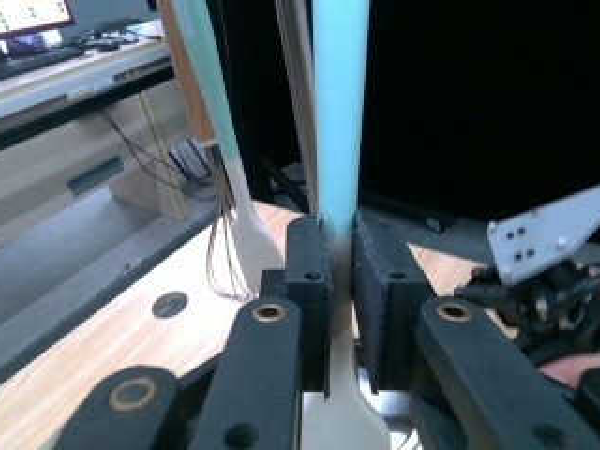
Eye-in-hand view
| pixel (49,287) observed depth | 1537 mm. |
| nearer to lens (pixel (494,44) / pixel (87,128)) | Pixel (494,44). |
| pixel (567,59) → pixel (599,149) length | 247 mm. |
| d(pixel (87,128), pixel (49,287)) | 639 mm. |
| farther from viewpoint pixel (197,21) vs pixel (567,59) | Pixel (567,59). |
